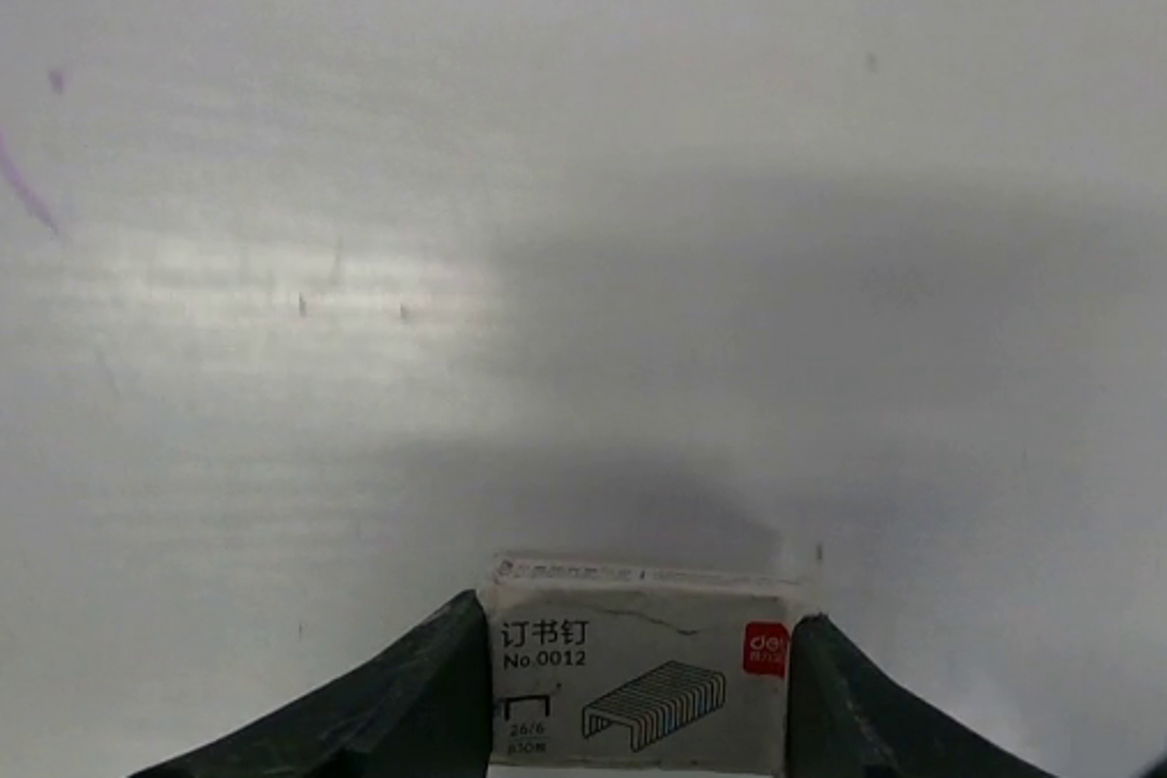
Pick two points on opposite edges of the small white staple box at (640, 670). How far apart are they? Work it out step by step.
True size ≈ 3.0 cm
Edges: (635, 764), (647, 566)
Size in pixels = √((647 − 635)² + (764 − 566)²) = 198 px
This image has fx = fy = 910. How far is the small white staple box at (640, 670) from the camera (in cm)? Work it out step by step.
Distance from the camera = focal length × true size ÷ size in pixels = 910 × 3.0 ÷ 198 = 13.8 cm
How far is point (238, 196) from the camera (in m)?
0.136
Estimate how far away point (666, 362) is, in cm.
14.8
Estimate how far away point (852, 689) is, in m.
0.101
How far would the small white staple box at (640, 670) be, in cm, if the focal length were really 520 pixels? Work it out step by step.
Distance from the camera = focal length × true size ÷ size in pixels = 520 × 3.0 ÷ 198 = 7.9 cm
